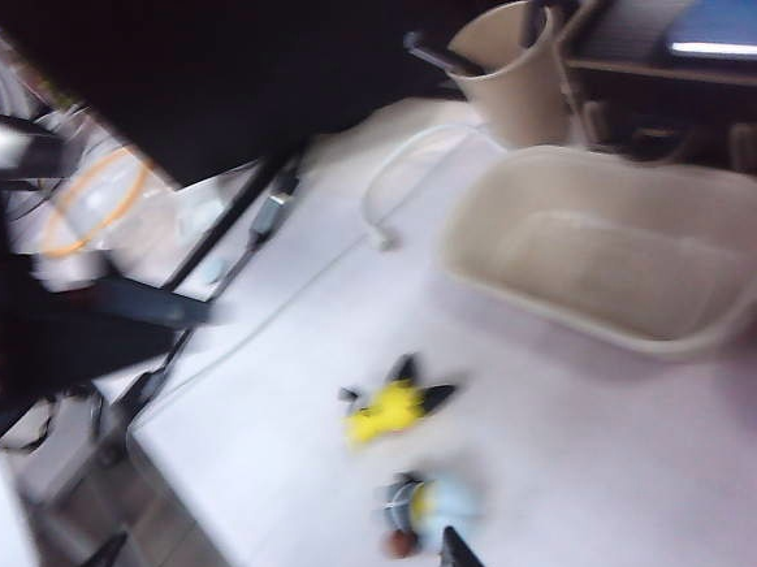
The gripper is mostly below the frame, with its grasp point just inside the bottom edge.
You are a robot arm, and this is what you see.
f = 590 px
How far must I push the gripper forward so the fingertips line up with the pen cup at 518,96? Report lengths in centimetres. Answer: Roughly 36.3 centimetres
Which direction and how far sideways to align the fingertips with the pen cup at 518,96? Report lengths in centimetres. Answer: 11.8 centimetres to the right
